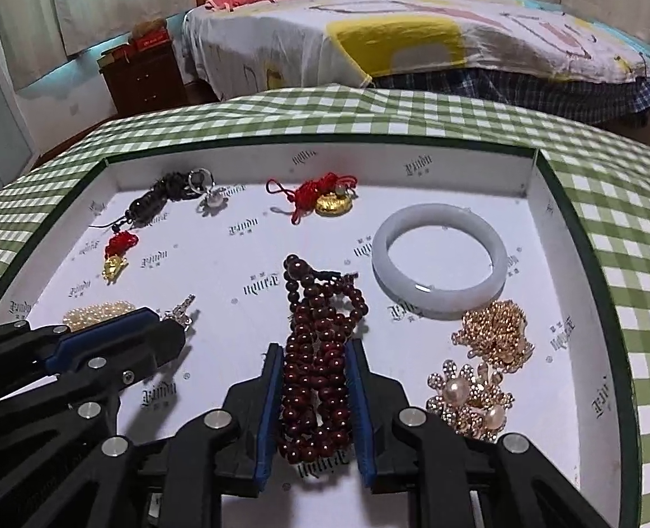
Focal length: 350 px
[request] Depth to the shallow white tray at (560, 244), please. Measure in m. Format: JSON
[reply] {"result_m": 0.145}
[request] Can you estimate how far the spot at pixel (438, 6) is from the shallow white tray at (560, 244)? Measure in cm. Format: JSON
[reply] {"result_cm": 69.8}
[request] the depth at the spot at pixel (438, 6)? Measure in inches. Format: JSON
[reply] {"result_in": 22.0}
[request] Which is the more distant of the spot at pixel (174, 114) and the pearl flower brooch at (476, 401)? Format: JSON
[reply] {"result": "spot at pixel (174, 114)"}
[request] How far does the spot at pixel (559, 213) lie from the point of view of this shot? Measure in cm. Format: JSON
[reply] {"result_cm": 14.8}
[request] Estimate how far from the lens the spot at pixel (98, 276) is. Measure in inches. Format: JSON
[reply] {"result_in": 7.4}
